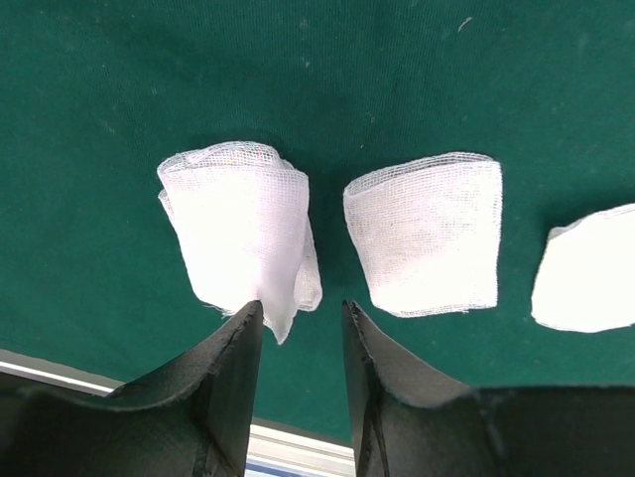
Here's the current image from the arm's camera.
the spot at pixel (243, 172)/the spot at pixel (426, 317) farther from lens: The spot at pixel (426, 317)
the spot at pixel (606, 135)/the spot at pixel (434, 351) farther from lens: The spot at pixel (434, 351)
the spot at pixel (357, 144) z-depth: 122 mm
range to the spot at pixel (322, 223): 141 mm
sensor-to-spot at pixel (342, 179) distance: 129 mm
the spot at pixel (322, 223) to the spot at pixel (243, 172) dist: 36 mm
